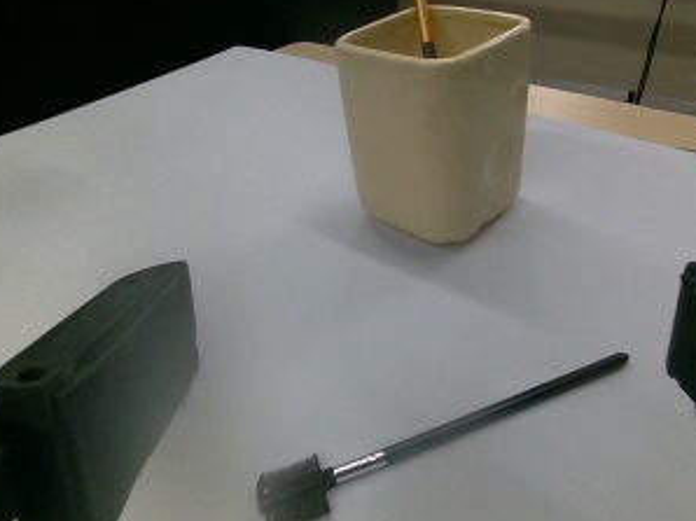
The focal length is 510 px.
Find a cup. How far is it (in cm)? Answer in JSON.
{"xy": [435, 110], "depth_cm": 23.5}
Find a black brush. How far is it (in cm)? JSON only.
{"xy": [293, 487], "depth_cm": 18.8}
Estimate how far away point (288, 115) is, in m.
0.465
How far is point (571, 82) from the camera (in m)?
1.491
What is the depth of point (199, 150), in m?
0.431
